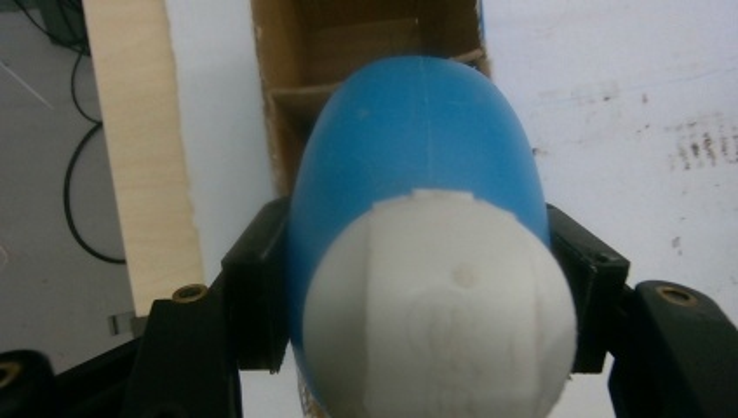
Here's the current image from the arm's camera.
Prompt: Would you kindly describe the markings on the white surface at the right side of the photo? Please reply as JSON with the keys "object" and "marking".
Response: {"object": "white surface", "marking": "dark smudges and specks"}

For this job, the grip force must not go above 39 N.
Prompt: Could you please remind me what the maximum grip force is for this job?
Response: 39 N at most

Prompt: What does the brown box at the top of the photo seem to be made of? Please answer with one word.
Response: Cardboard

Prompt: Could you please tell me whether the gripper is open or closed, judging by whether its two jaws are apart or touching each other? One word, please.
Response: Open

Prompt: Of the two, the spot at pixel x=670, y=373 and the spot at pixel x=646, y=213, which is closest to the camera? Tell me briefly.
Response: The spot at pixel x=670, y=373, by the look of it.

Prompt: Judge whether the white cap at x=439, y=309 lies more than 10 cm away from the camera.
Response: no

